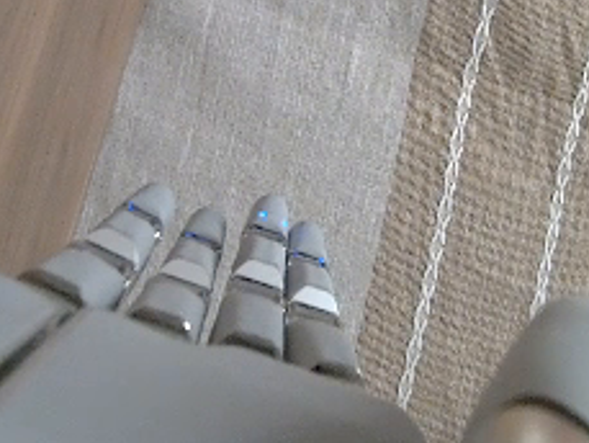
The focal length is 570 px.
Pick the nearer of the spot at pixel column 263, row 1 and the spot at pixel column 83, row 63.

It's the spot at pixel column 83, row 63.

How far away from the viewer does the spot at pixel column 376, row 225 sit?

51.0 centimetres from the camera.

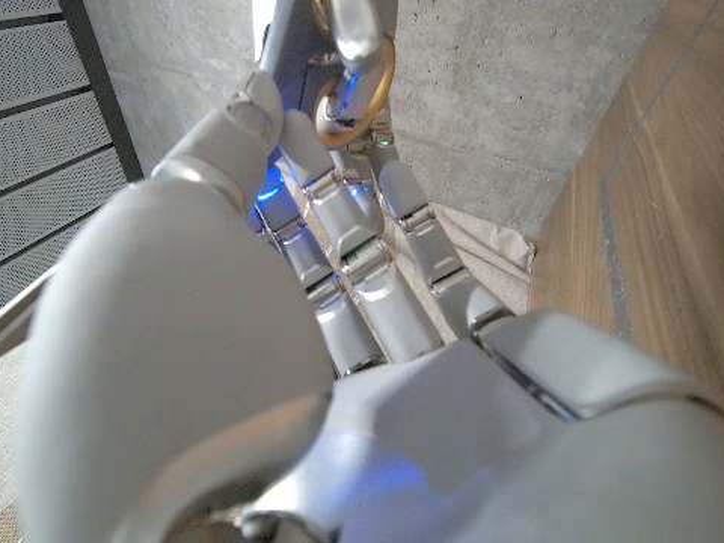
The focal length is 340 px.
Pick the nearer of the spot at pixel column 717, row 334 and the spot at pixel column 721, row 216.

It's the spot at pixel column 717, row 334.

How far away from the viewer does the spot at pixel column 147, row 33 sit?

100.9 centimetres from the camera.

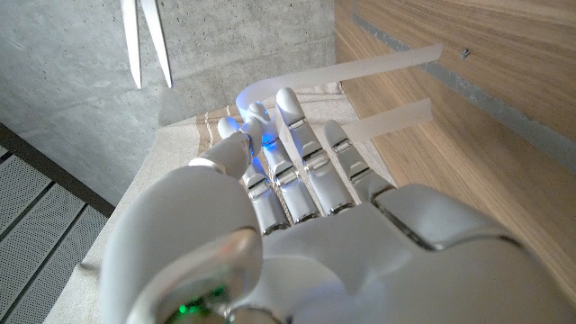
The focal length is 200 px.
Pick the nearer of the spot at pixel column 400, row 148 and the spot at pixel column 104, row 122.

It's the spot at pixel column 400, row 148.

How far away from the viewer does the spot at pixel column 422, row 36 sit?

29.9 centimetres from the camera.

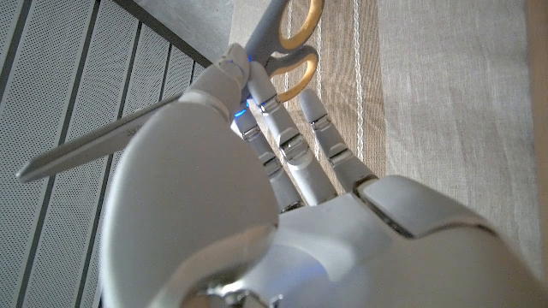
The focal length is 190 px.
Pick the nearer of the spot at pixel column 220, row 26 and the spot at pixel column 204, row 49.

It's the spot at pixel column 220, row 26.

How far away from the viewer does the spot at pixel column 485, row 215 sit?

35.2 centimetres from the camera.

